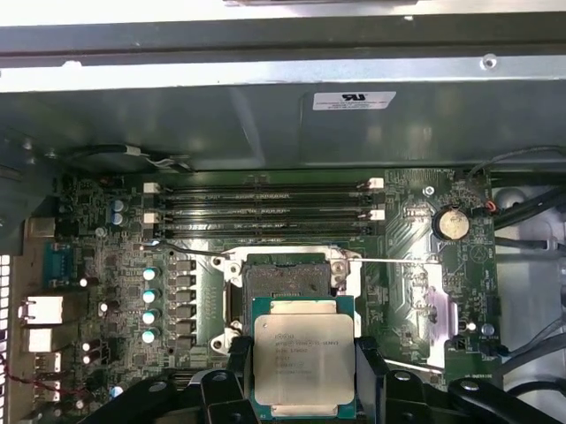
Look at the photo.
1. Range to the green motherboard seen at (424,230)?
approximately 23.9 centimeters
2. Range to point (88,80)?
approximately 9.7 centimeters
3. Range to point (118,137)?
approximately 18.2 centimeters
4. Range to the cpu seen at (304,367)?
approximately 14.9 centimeters
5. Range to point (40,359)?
approximately 22.1 centimeters
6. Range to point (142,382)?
approximately 10.8 centimeters
